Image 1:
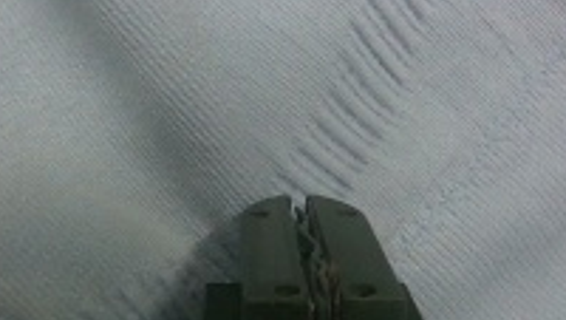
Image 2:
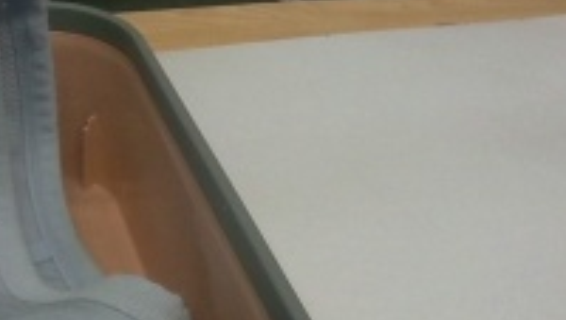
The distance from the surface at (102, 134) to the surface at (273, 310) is 6.0 inches.
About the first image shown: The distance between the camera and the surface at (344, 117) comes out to 5.7 inches.
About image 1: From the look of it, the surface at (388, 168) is 5.6 inches from the camera.
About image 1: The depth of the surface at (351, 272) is 3.4 inches.
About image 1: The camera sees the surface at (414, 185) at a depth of 5.7 inches.
